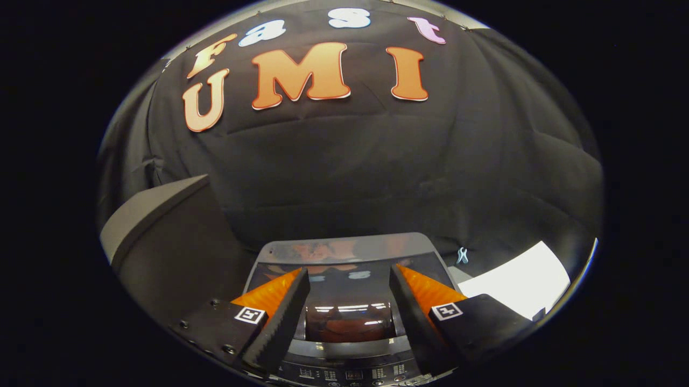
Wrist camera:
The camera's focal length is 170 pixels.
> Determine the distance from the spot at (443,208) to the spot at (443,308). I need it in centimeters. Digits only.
89.0
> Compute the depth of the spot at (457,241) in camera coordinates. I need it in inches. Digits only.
39.0
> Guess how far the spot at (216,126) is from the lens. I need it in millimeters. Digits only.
509
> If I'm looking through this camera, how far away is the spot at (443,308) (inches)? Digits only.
2.5
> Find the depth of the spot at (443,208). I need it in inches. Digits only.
32.6
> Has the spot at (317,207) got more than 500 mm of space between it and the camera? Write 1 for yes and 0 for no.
1
